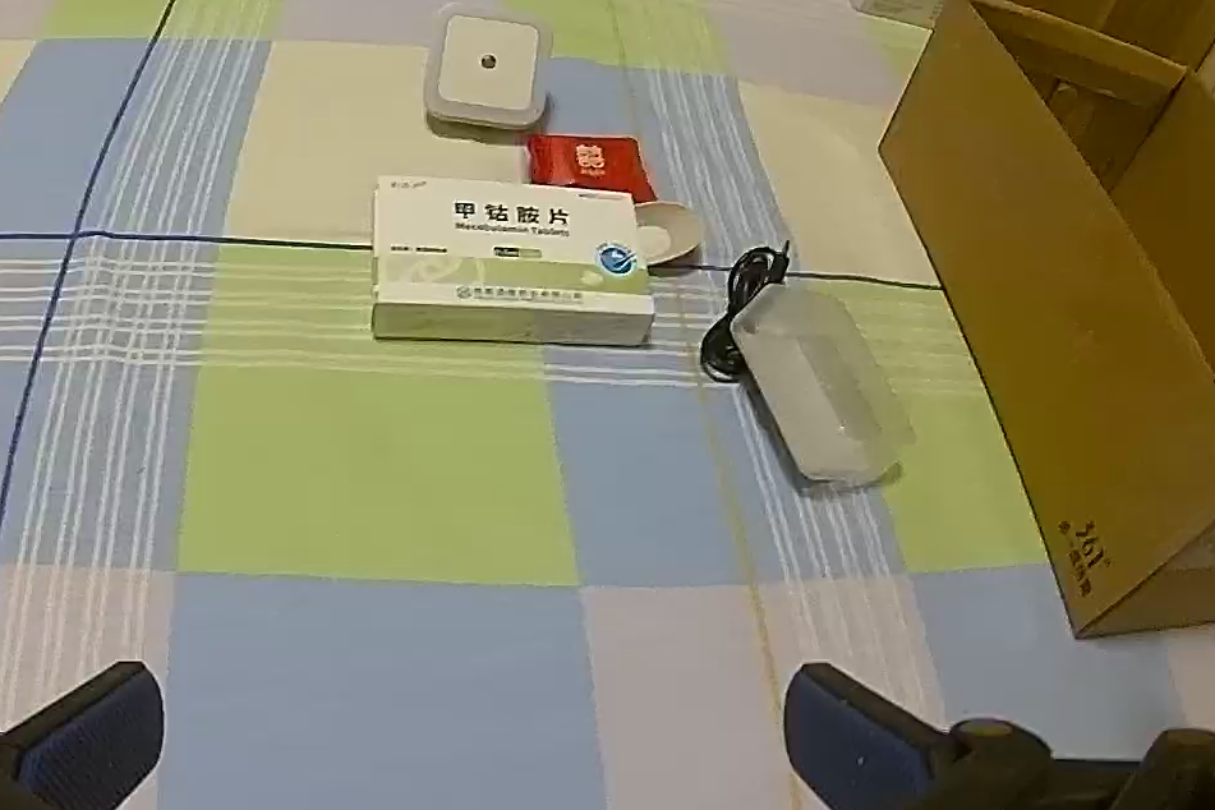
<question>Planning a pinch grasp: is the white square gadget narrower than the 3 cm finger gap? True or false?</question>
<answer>False</answer>
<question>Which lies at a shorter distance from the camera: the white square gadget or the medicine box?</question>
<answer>The medicine box</answer>
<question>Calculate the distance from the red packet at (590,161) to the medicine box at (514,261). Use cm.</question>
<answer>Approx. 9.6 cm</answer>
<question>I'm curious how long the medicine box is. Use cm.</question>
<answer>Approx. 12.1 cm</answer>
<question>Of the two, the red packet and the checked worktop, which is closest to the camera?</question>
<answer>The checked worktop</answer>
